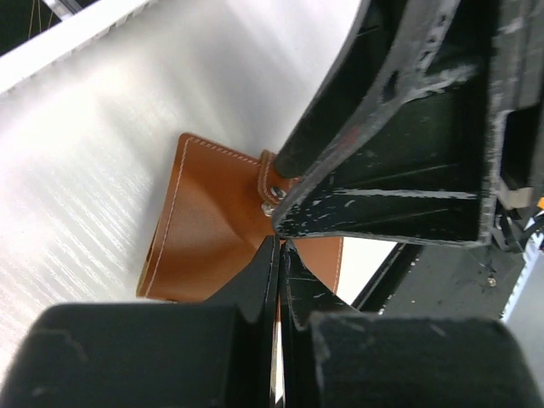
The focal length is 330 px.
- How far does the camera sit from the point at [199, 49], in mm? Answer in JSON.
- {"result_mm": 172}
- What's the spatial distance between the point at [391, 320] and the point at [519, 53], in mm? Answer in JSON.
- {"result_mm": 74}
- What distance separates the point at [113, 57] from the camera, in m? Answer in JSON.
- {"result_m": 0.151}
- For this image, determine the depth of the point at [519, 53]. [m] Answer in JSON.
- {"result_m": 0.073}
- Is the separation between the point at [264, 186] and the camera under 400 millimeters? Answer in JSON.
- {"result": true}
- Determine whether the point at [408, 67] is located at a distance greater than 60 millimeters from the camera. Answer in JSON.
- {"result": true}
